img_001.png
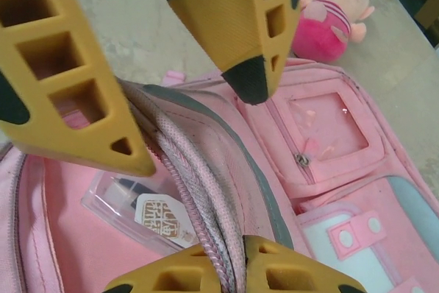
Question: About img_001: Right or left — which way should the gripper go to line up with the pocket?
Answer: right

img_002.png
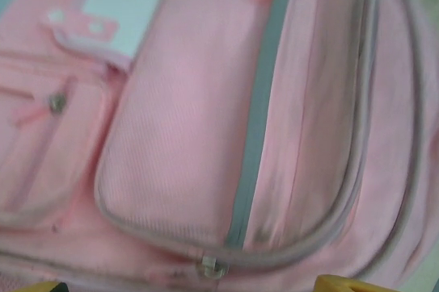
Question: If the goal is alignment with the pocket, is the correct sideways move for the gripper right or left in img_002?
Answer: left

